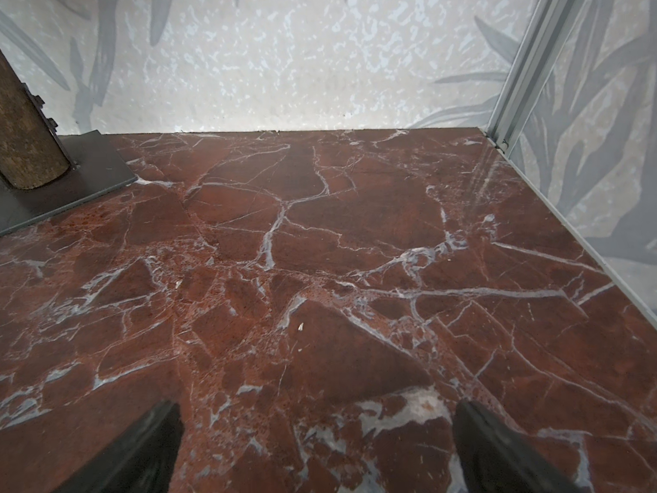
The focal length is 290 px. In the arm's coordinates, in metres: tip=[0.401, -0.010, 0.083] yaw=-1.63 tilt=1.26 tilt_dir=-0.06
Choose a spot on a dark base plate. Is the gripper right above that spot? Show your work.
Dark base plate: pixel (38, 205)
Going straight down, the gripper lands at: (319, 467)
Error right in the image ≈ -0.275 m
Error up in the image ≈ 0.194 m
Image right, in the arm's axes = (cos(yaw), sin(yaw)) = (cos(-1.63), sin(-1.63)) = (-0.059, -0.998)
Image up, in the arm's axes = (-sin(yaw), cos(yaw)) = (0.998, -0.059)
Move = error right · image right + error up · image up = -0.275 · (-0.059, -0.998) + 0.194 · (0.998, -0.059) = (0.210, 0.263) m
New position = tip + move = (0.401, -0.010) + (0.210, 0.263) = (0.611, 0.253) m
Length of the move = √(0.210² + 0.263²) = 0.337 m
Lined up (within 0.02 m)? 0.337 ≥ 0.02, so no
